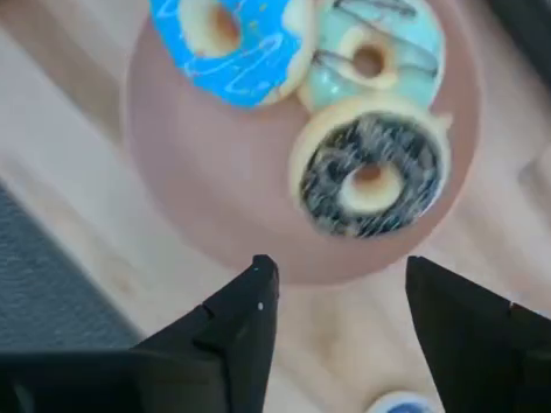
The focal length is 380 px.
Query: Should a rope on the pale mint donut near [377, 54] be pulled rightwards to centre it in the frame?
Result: no
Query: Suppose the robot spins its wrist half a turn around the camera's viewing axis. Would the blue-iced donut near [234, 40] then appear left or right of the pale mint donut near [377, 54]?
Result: right
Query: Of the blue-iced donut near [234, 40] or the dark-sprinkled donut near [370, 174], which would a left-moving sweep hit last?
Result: the blue-iced donut
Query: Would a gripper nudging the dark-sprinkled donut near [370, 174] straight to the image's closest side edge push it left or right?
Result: right
